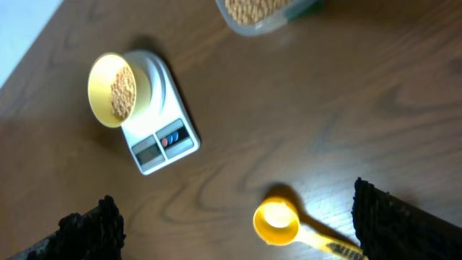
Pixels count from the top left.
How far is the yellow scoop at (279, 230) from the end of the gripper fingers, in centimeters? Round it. 29
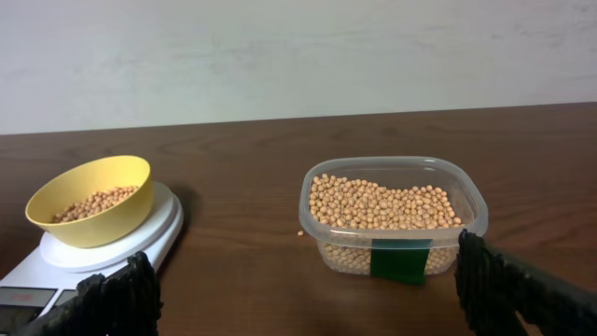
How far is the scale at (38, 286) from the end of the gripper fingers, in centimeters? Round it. 33
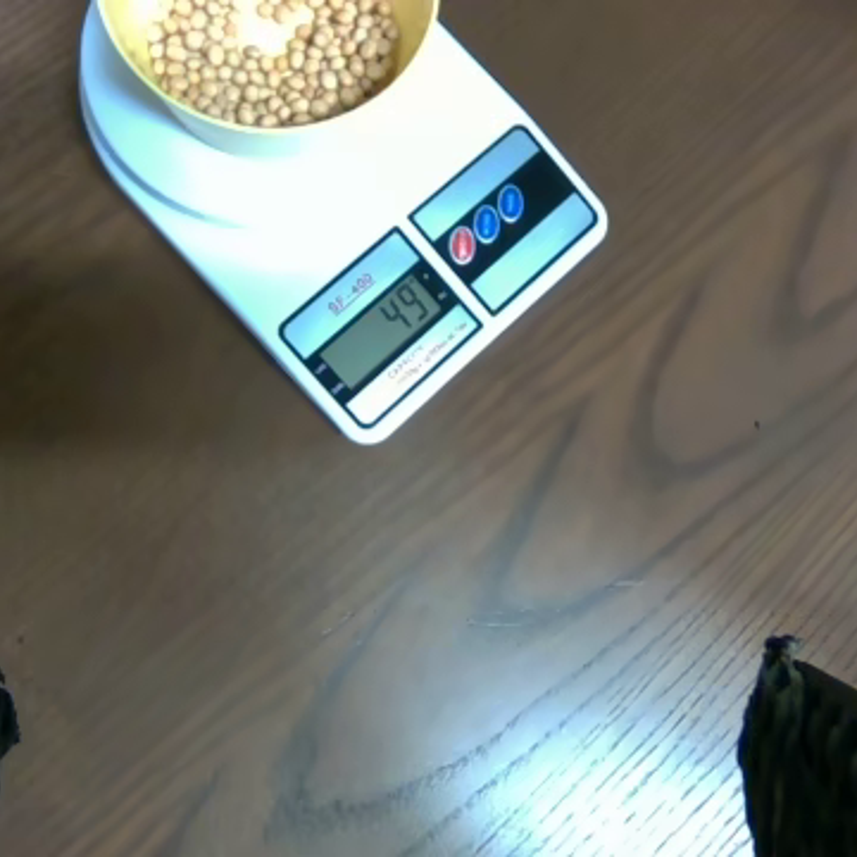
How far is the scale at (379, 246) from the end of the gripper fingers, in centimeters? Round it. 25
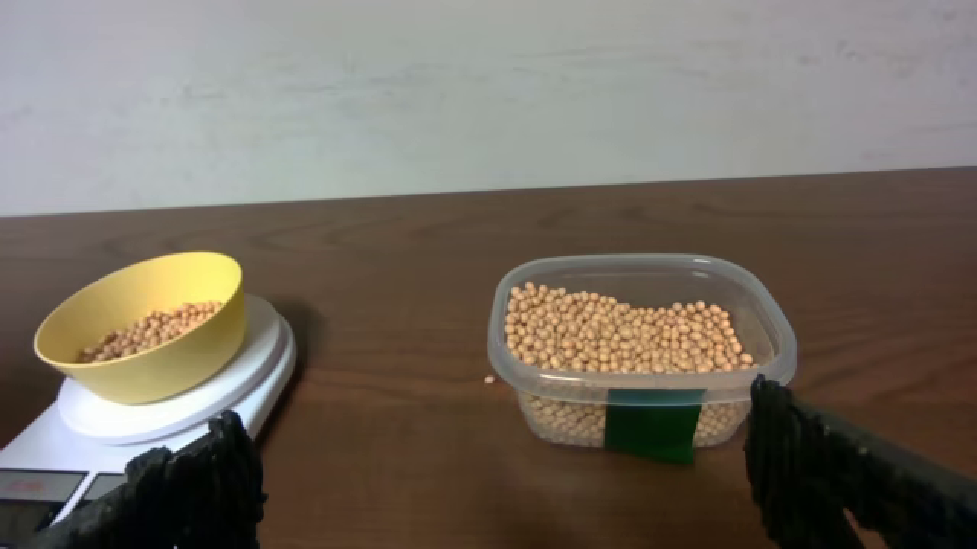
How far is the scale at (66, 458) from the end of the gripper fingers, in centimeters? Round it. 33
